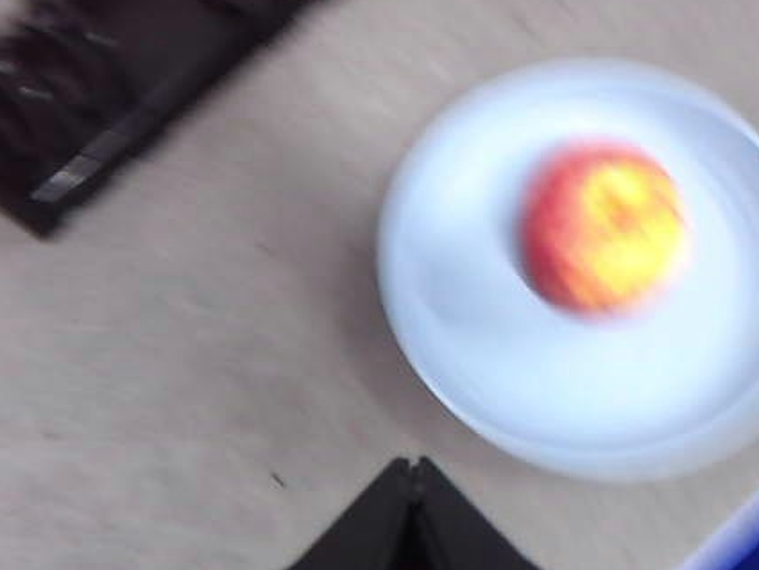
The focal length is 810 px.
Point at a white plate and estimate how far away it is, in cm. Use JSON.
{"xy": [657, 389], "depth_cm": 38.1}
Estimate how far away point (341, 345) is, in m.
0.415
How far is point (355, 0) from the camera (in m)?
0.479
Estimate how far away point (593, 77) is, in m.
0.433
